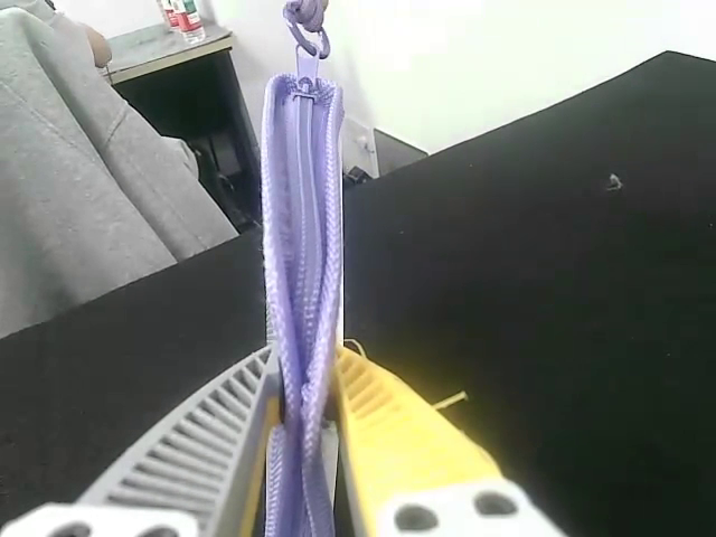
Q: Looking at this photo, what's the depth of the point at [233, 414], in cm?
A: approximately 10.2 centimeters
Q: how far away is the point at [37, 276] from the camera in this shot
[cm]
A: approximately 52.5 centimeters
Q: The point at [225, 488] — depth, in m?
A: approximately 0.085 meters
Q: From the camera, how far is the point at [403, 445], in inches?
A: approximately 3.7 inches
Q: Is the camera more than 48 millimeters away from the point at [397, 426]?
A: yes
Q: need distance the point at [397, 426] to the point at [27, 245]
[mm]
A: approximately 541 millimeters
